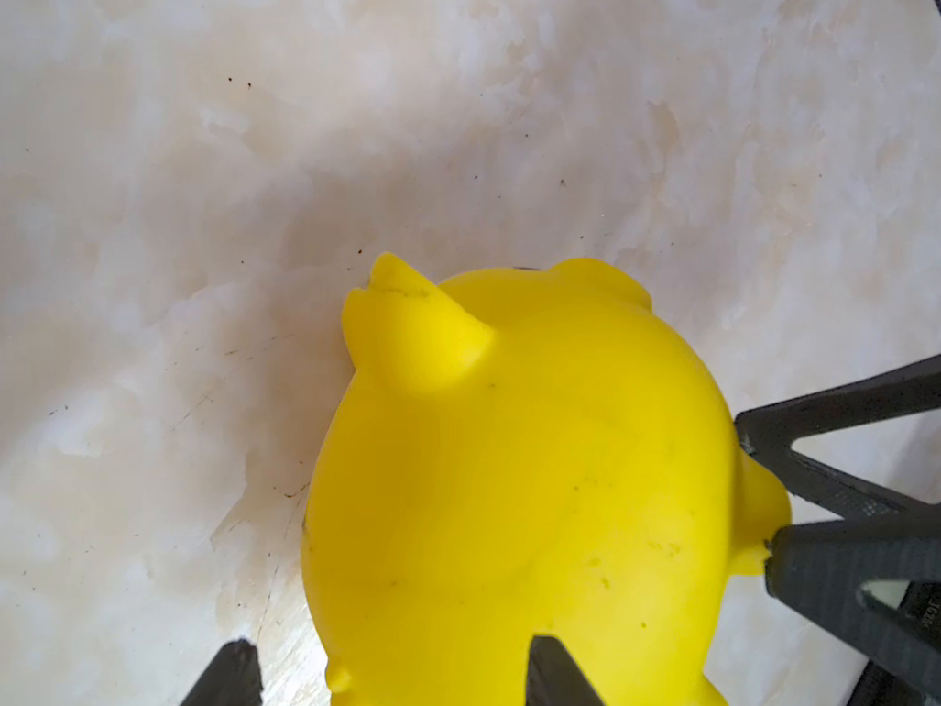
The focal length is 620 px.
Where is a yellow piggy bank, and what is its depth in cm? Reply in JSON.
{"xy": [539, 488], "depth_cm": 12.2}
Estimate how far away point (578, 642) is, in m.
0.119
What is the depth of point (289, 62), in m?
0.199
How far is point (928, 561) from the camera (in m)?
0.119
